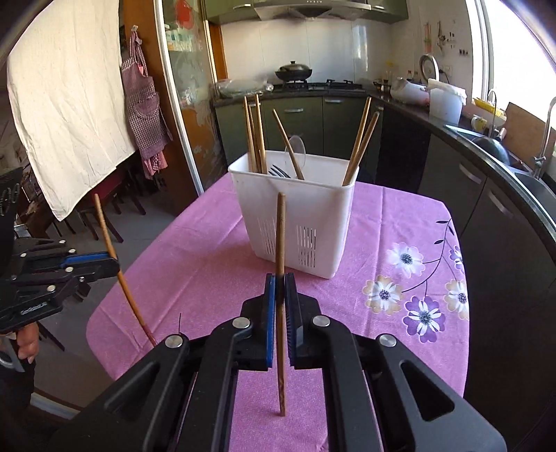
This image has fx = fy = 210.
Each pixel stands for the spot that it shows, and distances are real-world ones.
Question: Please give distance of the spot at pixel <337, 196> from the spot at pixel <201, 135>.
Answer: Approx. 152.6 cm.

Question: Is the spot at pixel <201, 135> or the spot at pixel <117, 319> the nearer one?
Answer: The spot at pixel <117, 319>.

Question: Please determine how far apart the spot at pixel <117, 319> and the spot at pixel <315, 374> are.
Answer: Approx. 32.3 cm.

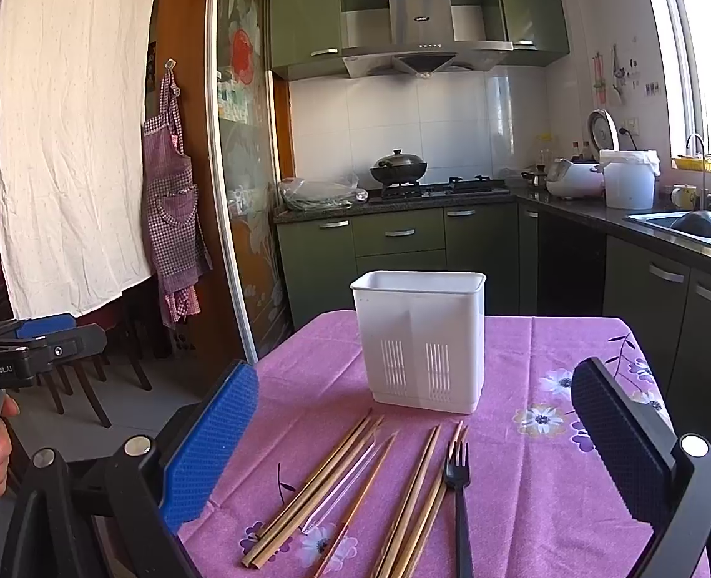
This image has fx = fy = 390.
Question: Please give distance of the white holder @ <421, 339> from the spot at pixel <318, 425>.
Answer: Approx. 16.8 cm.

Question: Is the black fork @ <459, 509> or the white holder @ <421, 339> the nearer one?
Answer: The black fork.

Question: Please determine how far apart the black fork @ <459, 509> and the table @ <537, 346> are.
Answer: Approx. 33.0 cm.

